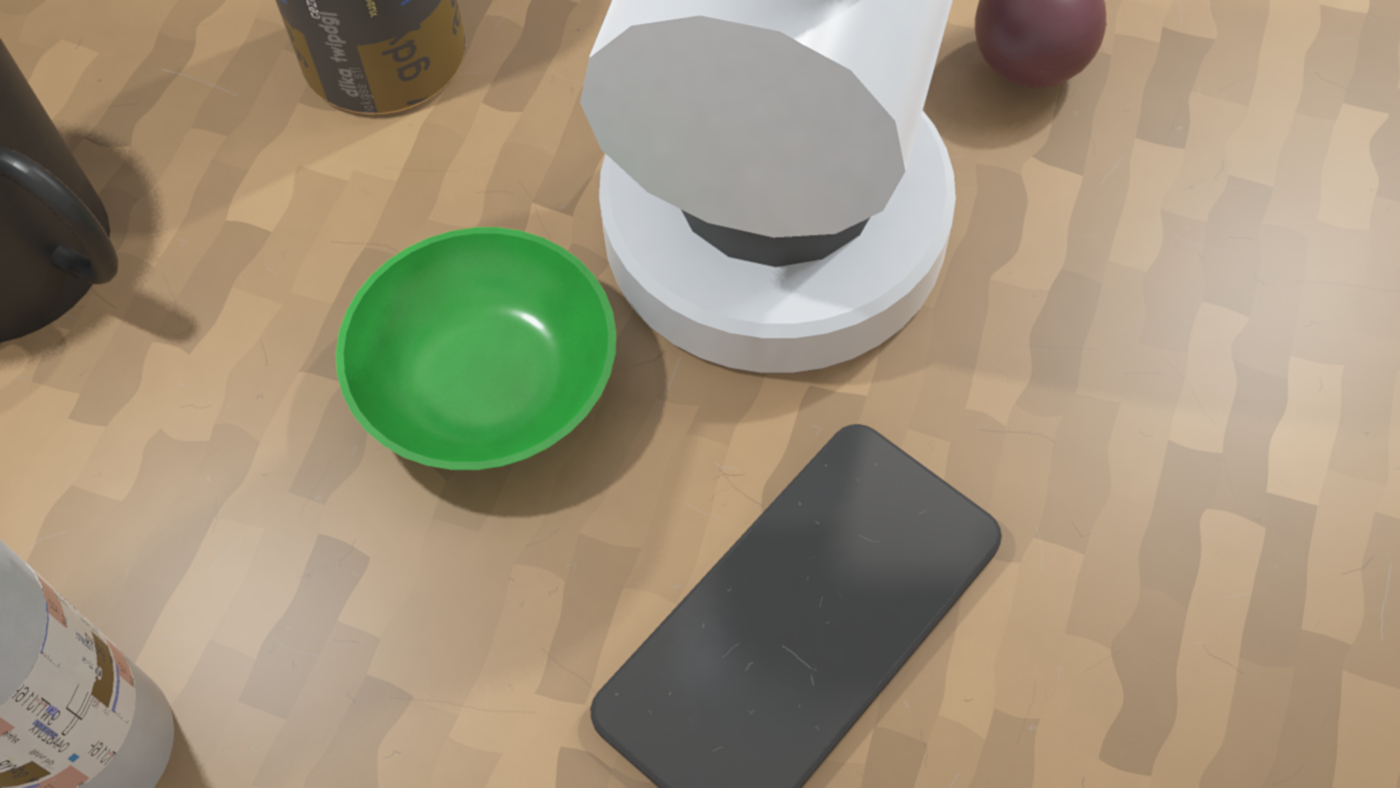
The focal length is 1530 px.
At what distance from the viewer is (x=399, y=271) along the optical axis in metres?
0.603

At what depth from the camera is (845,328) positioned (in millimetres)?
581

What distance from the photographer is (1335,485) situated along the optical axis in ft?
1.901

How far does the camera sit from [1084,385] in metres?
0.602

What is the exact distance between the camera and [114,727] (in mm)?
491

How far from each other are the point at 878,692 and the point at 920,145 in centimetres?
22.1

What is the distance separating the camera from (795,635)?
0.546 m

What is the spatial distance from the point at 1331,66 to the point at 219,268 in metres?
0.490

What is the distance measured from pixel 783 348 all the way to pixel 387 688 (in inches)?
7.61

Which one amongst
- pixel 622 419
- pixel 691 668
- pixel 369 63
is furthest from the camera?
pixel 369 63

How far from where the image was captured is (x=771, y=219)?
52.9 centimetres

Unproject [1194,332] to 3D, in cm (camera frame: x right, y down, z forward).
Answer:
(19.8, -2.5, 61.2)

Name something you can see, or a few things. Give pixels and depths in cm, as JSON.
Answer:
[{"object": "phone", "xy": [798, 622], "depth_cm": 54.9}]

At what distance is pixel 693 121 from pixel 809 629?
185mm

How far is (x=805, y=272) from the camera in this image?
58.7cm

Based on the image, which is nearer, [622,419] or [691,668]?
[691,668]

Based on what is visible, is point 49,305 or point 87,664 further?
point 49,305

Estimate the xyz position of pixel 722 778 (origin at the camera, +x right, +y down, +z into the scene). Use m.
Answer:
(0.008, 0.132, 0.523)
